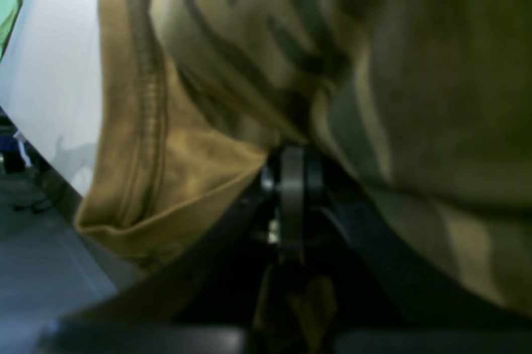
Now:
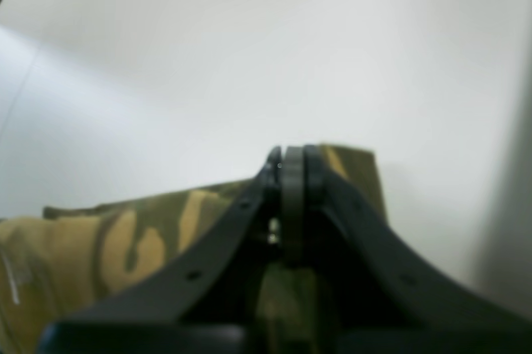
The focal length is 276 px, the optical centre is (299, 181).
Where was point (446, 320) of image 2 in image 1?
on the gripper
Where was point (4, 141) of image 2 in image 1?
out of view
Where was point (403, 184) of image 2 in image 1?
out of view
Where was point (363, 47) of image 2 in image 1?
out of view
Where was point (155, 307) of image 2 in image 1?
on the gripper
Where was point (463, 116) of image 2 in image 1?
out of view
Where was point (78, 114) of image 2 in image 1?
out of view
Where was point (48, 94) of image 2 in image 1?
out of view
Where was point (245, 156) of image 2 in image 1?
out of view
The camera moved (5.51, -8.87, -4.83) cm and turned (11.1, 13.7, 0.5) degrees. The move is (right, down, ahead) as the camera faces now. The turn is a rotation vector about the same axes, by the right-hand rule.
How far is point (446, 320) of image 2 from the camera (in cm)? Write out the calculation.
In image 1: it moves with the camera, so can't triangulate
Estimated depth ~ 4.8 cm
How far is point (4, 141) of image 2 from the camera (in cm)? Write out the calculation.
In image 1: out of view, so can't triangulate
Estimated depth ~ 25.3 cm
